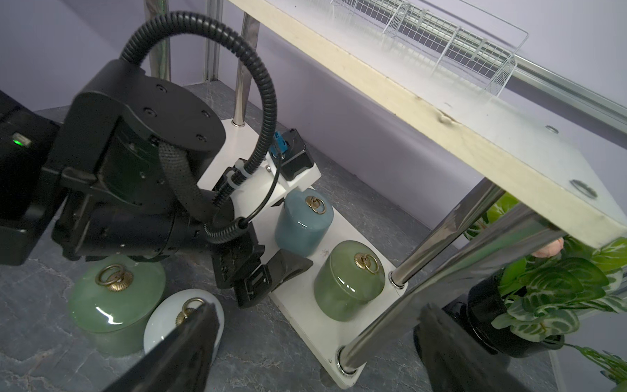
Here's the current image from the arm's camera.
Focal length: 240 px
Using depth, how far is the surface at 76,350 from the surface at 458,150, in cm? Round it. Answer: Close to 42 cm.
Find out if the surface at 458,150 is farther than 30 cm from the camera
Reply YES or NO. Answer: NO
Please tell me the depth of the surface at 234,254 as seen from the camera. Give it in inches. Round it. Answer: Roughly 8 in from the viewpoint.
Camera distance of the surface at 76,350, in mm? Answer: I'd say 276 mm.
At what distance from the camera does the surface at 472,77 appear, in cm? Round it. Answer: It's about 46 cm away.
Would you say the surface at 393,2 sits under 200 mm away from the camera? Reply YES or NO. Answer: NO
